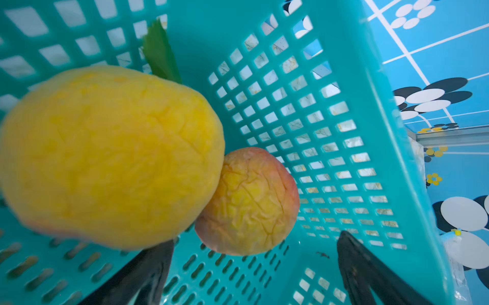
> Compute the distance between the fingertips and the smaller orange-red peach @ (x=248, y=203). Tell me briefly.
Something like 22 millimetres.
